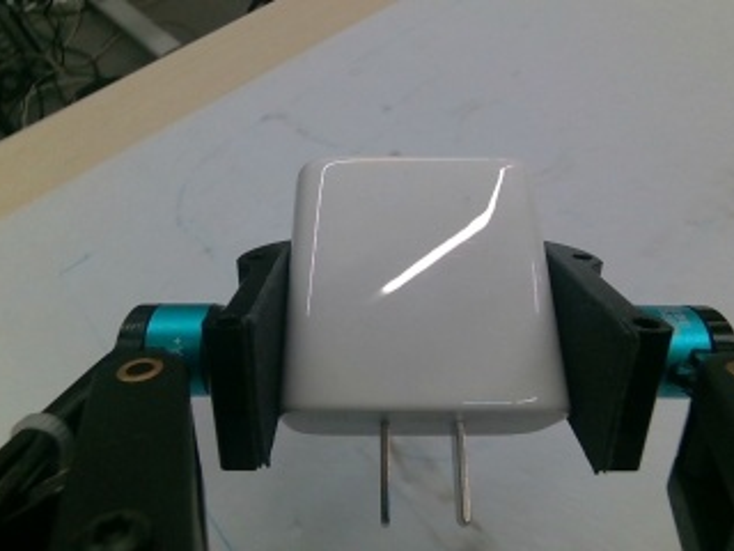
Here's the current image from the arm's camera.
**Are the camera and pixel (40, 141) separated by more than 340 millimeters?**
Nope.

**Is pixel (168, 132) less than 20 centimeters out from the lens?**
Nope.

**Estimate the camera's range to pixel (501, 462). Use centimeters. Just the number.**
15.8

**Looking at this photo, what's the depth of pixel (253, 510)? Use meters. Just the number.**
0.154

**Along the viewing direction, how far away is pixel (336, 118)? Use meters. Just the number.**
0.242

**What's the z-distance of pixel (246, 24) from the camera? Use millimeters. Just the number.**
298

